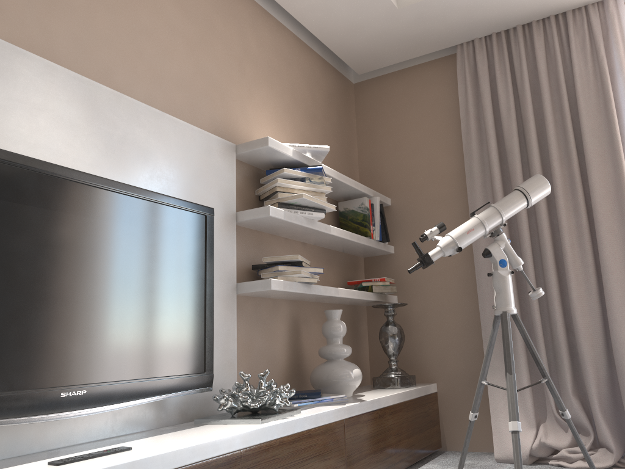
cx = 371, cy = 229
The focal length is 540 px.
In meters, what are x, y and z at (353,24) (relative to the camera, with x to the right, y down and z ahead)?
(-0.10, -1.22, 3.19)

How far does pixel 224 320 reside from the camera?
2.28 m

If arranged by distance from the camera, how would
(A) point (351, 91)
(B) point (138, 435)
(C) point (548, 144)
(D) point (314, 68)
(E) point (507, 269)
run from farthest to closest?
1. (A) point (351, 91)
2. (D) point (314, 68)
3. (C) point (548, 144)
4. (E) point (507, 269)
5. (B) point (138, 435)

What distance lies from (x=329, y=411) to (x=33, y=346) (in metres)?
1.12

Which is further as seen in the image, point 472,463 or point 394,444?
point 472,463

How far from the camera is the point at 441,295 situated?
3.34 meters

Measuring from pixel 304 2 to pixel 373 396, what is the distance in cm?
213

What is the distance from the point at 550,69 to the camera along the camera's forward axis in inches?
126

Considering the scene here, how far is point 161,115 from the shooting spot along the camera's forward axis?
2134 millimetres

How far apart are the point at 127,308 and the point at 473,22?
256 centimetres

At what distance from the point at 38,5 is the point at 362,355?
2.49 meters

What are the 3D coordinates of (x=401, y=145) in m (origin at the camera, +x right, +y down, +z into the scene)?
(0.21, -0.57, 3.64)

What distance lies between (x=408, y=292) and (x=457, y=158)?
3.01 feet

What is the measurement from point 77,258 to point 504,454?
223cm

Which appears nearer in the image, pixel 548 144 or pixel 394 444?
pixel 394 444

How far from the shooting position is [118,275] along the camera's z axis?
169 cm

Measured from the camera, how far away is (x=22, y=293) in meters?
1.42

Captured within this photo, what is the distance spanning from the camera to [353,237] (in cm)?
304

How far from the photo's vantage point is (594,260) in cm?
283

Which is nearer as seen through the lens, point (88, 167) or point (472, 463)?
point (88, 167)

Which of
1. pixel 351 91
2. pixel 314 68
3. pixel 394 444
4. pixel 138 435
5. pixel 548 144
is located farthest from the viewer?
pixel 351 91

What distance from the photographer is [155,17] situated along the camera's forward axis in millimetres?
2247

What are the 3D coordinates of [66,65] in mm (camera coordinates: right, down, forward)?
(-1045, -560, 1839)
